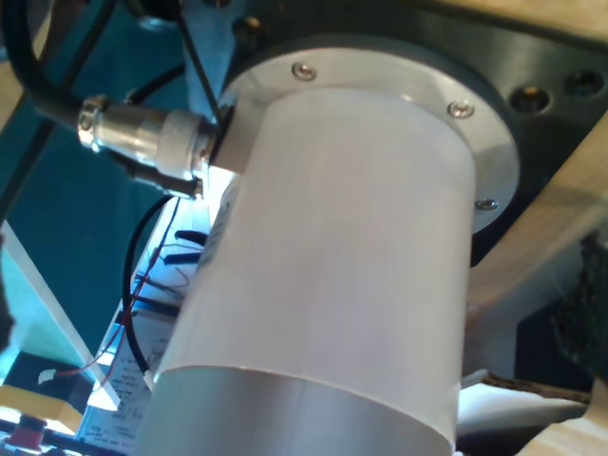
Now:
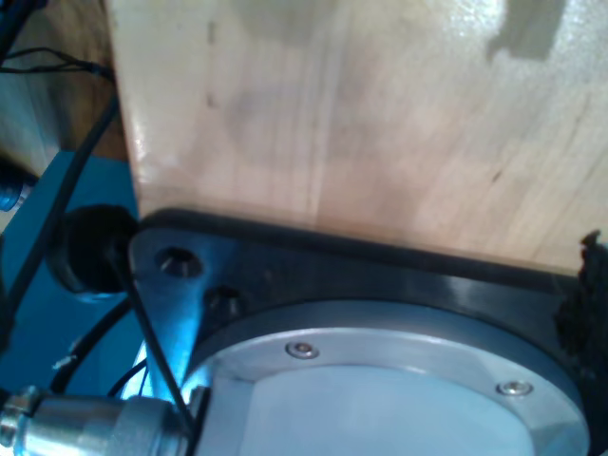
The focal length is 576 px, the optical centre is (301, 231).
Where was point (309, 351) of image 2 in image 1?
[309, 74]
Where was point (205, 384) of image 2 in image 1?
[231, 103]
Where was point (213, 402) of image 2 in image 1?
[235, 117]
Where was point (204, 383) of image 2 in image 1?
[230, 102]
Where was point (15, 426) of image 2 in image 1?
[92, 116]
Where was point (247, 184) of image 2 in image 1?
out of view
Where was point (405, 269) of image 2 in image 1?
[389, 3]
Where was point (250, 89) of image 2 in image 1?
out of view
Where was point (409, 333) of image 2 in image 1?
[387, 56]
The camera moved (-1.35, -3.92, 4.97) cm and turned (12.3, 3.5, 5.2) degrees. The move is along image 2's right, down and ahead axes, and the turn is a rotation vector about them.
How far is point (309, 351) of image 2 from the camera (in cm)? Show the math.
Match in image 1: (309, 74)
Lens distortion: small
With the camera's turn undone = (309, 74) rotated by (-12.3, -3.5, -5.2) degrees = (266, 203)
Shift in y = 203 - 351 = -148 px
Pixels from centre = 203 - 231 = -28 px
Depth = (focal length * move down - pixels from centre * move ahead) / shift = (576 * (-3.92) - (-28) * 4.97) / (-148) = (-2257.92 - (-139.16)) / (-148) = -2118.76 / (-148) = 14.3 cm
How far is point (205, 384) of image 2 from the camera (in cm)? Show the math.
Match in image 1: (231, 103)
Lens distortion: small
With the camera's turn undone = (231, 103) rotated by (-12.3, -3.5, -5.2) degrees = (191, 236)
Shift in y = 236 - 384 = -148 px
Pixels from centre = 236 - 231 = 5 px
Depth = (focal length * move down - pixels from centre * move ahead) / shift = (576 * (-3.92) - 5 * 4.97) / (-148) = (-2257.92 - 24.85) / (-148) = -2282.77 / (-148) = 15.4 cm
